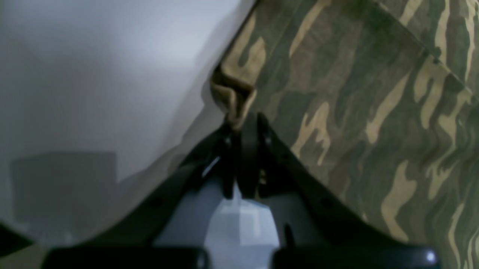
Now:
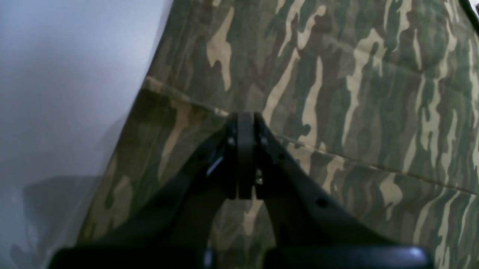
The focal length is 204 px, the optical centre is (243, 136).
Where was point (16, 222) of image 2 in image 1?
[126, 95]
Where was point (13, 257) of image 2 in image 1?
[116, 133]
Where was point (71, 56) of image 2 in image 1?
out of view
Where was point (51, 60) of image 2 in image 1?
out of view
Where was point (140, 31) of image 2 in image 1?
out of view
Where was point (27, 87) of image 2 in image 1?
out of view
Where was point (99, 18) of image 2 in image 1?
out of view
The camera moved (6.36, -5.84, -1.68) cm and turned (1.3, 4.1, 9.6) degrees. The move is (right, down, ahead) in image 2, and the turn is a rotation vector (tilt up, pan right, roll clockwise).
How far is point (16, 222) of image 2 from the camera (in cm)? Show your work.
In image 1: (126, 95)
Lens distortion: too large to triangulate
Estimated depth ≈ 11.5 cm
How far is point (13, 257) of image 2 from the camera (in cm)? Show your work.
In image 1: (116, 133)
Lens distortion: too large to triangulate
Estimated depth ≈ 11.3 cm
